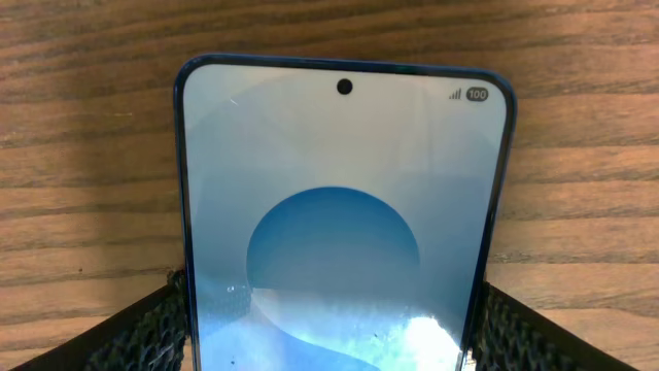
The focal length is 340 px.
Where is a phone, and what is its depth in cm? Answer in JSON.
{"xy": [344, 154], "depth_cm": 7.8}
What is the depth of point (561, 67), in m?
0.079
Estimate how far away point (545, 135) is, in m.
0.083
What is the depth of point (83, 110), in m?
0.082
